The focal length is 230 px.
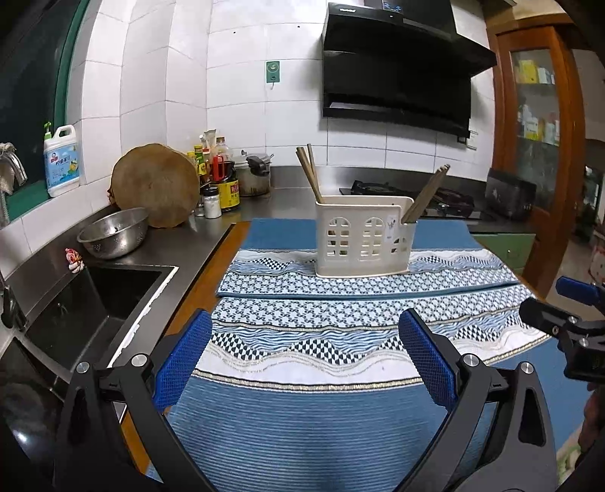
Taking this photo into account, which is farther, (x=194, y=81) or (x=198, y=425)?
(x=194, y=81)

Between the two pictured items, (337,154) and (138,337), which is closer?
(138,337)

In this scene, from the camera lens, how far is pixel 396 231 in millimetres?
402

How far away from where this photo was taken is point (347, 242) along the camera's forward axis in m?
0.407

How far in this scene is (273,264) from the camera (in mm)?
486

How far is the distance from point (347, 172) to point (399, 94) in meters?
0.528

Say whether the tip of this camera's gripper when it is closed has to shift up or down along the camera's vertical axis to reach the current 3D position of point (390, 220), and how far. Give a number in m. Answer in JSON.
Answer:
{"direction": "up", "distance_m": 0.077}

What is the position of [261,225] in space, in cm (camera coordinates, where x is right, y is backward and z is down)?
(-12.4, -65.0, -5.4)

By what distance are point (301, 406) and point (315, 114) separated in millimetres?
1215

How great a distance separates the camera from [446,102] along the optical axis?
0.946 m

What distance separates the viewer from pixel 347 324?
0.332 metres

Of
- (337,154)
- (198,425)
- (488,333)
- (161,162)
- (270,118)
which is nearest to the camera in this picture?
(198,425)

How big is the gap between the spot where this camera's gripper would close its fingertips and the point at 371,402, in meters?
0.184

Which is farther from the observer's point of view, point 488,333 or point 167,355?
point 488,333

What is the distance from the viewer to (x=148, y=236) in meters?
0.664

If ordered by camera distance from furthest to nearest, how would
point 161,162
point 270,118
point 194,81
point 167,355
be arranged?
point 270,118 → point 194,81 → point 161,162 → point 167,355

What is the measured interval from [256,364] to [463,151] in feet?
5.110

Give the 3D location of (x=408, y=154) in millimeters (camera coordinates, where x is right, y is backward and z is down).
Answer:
(589, -1167, -515)

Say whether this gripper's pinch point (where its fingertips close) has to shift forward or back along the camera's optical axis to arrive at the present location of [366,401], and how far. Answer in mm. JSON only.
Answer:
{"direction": "forward", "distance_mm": 85}

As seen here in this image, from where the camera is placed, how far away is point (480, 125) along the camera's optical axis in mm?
1049

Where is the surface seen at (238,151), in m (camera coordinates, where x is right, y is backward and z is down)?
(-0.362, -1.152, -0.501)

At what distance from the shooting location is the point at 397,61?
2.813 ft

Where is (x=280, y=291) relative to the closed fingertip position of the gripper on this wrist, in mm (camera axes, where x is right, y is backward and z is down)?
(-43, -264, 45)

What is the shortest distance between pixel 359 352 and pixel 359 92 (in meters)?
1.146

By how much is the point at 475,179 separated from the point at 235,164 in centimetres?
146.9

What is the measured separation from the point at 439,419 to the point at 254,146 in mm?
1280

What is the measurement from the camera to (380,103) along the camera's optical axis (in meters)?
1.002
